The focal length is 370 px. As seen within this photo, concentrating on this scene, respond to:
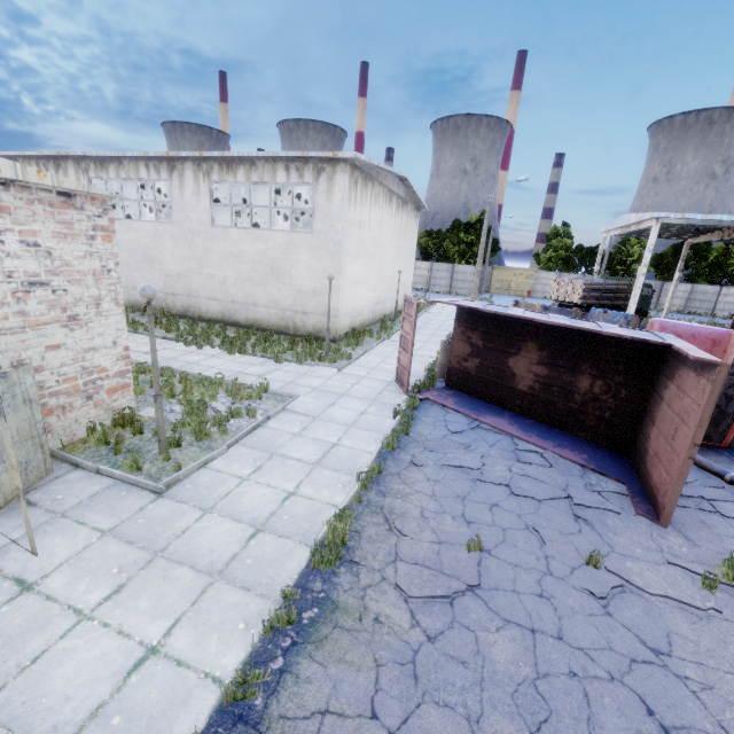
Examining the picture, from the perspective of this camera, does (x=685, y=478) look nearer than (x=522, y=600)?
No

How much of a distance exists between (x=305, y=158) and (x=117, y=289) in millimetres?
10978

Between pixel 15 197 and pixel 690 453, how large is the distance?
1213 cm

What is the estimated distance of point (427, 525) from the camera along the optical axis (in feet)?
20.4

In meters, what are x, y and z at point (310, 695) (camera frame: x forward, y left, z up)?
(3.73, 0.58, -3.34)

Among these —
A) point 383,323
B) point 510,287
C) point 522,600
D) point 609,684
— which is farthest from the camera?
point 510,287

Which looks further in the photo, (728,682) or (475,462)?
(475,462)

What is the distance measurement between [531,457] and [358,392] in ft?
17.6

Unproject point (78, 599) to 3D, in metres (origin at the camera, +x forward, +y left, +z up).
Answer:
(4.50, 3.54, -2.85)

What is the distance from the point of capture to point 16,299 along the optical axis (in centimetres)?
646

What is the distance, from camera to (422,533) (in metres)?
6.03

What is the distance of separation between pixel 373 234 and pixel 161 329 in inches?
468

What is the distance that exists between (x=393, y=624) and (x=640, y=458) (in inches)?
269

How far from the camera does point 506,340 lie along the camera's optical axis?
10758 mm

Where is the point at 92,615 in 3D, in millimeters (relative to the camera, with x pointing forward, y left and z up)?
(4328, 3239, -2928)

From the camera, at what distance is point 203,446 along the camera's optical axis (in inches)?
316

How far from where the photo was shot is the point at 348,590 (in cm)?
492

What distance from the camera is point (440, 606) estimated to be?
4805mm

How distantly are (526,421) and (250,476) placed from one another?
24.7 feet

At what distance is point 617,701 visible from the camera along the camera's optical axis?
390 cm

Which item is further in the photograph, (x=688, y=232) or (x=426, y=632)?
(x=688, y=232)

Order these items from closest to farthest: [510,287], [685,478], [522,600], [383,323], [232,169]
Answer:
[522,600]
[685,478]
[232,169]
[383,323]
[510,287]

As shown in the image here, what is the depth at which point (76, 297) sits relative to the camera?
24.2 feet
